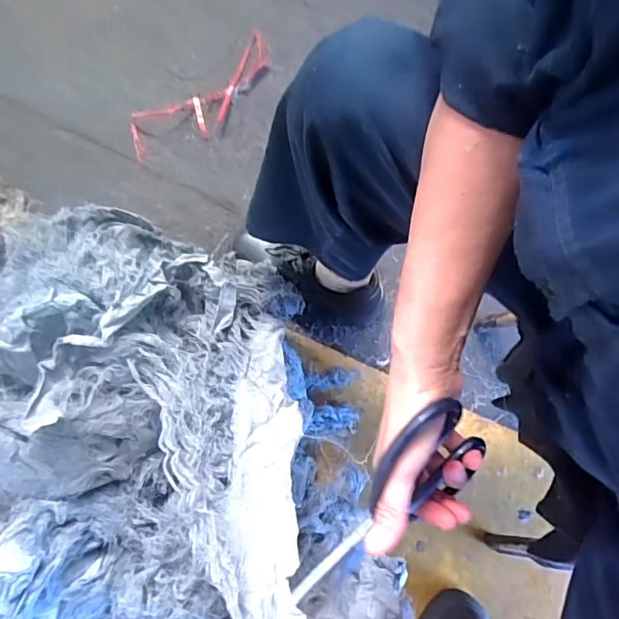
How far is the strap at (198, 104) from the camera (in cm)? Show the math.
Edges: (135, 151), (270, 59)
Actual size ≈ 29.5 cm
Apparent size = sqrt((270 - 135)^2 + (151 - 59)^2) = 163 px
Focal length ≈ 490 px
Distance from the camera = focal length * actual size / apparent size = 490 * 29.5 / 163 = 88.7 cm
